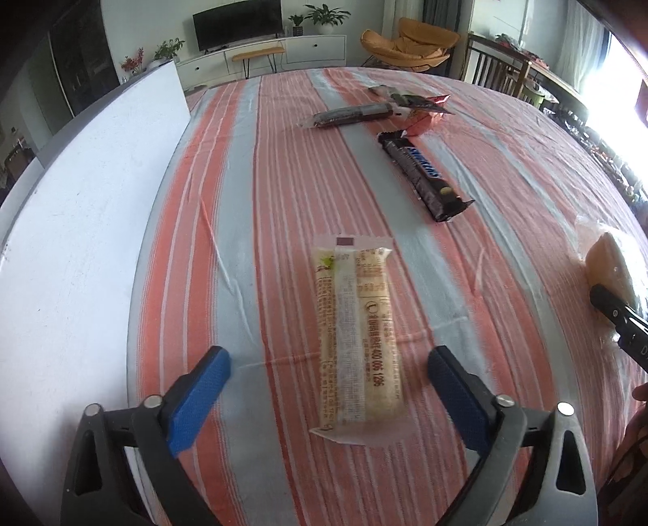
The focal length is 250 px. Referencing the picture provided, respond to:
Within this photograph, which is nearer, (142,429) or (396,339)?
(142,429)

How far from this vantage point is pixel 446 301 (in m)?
0.126

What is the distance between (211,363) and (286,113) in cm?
26.7

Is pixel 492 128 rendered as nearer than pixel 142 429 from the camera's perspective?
No

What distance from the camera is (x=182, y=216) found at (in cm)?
16.1

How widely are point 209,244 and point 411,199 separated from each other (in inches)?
5.55

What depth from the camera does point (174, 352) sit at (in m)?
0.113

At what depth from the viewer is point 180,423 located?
6.0 centimetres

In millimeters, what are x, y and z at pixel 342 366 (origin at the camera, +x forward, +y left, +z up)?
(96, -6, -36)

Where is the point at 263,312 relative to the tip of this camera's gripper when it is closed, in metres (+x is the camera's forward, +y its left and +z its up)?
(-0.006, 0.033, 0.017)

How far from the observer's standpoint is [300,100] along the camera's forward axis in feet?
0.853

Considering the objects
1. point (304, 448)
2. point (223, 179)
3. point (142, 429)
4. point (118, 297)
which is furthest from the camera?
point (223, 179)

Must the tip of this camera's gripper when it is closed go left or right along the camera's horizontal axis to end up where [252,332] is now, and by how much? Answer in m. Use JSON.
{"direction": "left", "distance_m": 0.037}

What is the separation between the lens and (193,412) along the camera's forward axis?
0.232 feet

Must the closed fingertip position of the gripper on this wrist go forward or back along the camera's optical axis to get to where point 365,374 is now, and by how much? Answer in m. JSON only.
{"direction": "back", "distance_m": 0.037}

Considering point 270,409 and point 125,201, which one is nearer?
point 270,409

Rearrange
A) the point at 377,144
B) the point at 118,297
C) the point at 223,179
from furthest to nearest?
1. the point at 377,144
2. the point at 223,179
3. the point at 118,297

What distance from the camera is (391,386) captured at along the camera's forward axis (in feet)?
0.298

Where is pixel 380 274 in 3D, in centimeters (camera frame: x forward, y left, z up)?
(11.8, -2.5, 0.2)

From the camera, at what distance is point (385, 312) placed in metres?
0.107

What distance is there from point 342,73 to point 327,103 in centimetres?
17.3

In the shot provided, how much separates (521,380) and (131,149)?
0.308m

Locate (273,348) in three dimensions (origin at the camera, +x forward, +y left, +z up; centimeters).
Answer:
(11.6, 2.6, -3.4)

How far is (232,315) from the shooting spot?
0.124m

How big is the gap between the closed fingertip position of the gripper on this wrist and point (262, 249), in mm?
65

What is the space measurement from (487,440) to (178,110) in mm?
382
